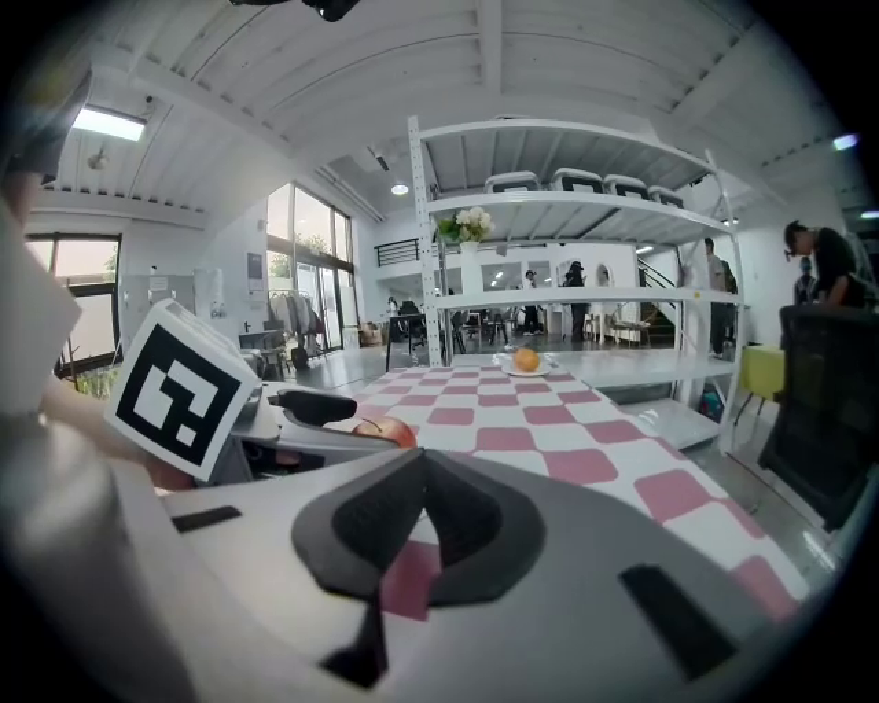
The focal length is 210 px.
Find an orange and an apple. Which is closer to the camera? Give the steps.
Orange: at (526, 360), depth ≈ 57.7 cm
Apple: at (389, 429), depth ≈ 20.9 cm
Comparison: 20.9 < 57.7
Answer: apple
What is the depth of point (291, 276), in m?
3.752
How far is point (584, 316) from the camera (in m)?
3.888
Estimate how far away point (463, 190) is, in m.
1.274
